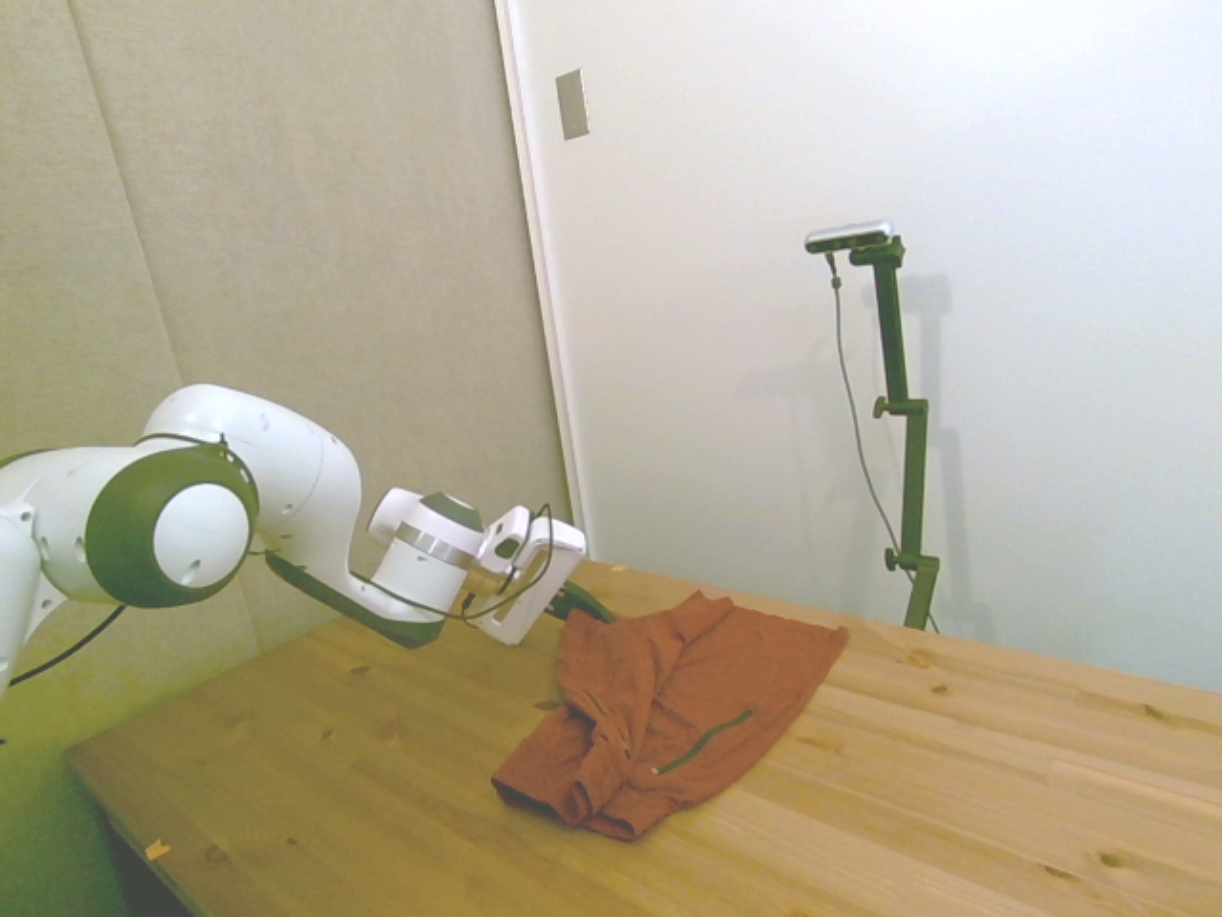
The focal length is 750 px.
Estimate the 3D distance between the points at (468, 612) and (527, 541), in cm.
16.0
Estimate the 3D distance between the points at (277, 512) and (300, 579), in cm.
9.2
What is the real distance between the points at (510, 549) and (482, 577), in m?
0.05
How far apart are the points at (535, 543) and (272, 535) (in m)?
0.35
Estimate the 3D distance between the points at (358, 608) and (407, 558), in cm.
8.3
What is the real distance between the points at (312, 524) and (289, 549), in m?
0.03
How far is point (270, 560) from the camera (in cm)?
69.5
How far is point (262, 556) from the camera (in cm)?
69.9
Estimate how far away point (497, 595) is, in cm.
99.0
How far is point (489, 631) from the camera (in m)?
1.02
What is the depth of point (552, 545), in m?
0.95
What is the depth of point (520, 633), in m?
1.02
